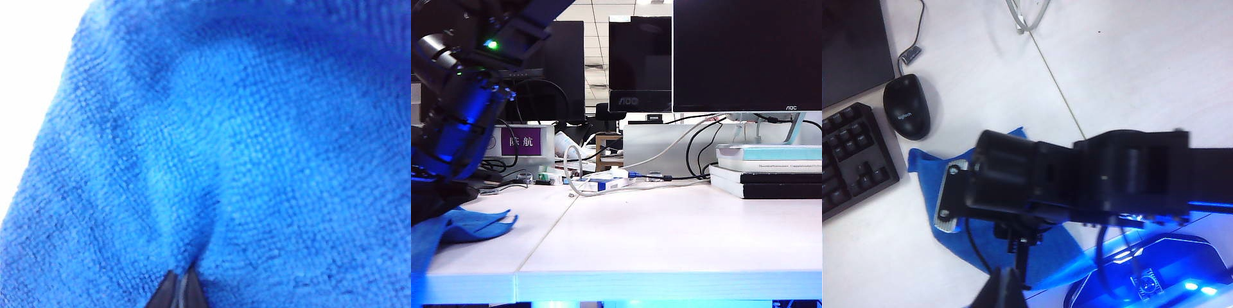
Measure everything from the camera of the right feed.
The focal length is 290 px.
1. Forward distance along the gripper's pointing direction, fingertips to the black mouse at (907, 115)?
~34.3 cm
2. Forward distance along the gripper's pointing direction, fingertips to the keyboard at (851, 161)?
~30.5 cm
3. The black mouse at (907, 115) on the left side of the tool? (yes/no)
yes
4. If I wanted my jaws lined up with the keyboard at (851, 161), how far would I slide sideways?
26.0 cm to the left
